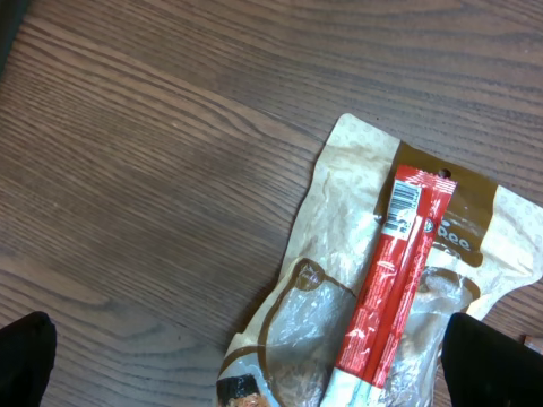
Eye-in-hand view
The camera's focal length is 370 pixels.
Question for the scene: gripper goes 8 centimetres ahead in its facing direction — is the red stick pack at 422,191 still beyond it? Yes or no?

Yes

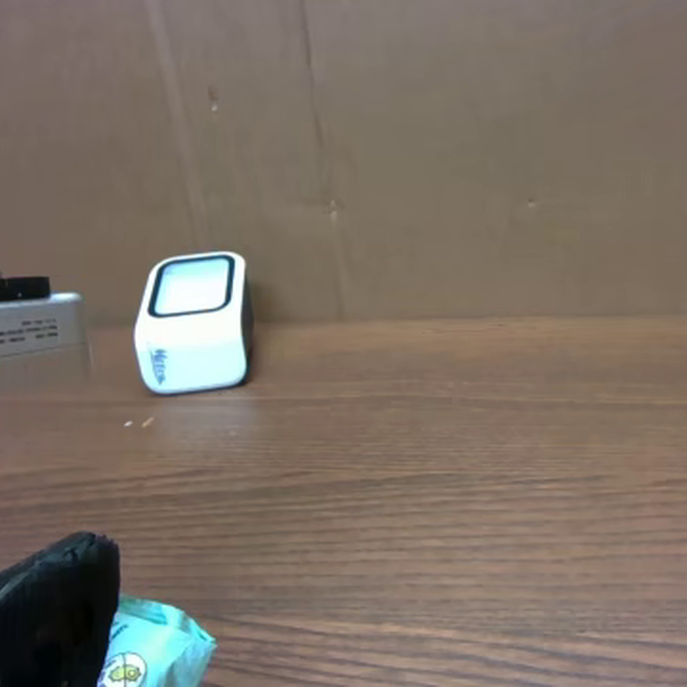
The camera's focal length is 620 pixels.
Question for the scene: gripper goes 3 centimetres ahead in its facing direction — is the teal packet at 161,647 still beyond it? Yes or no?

Yes

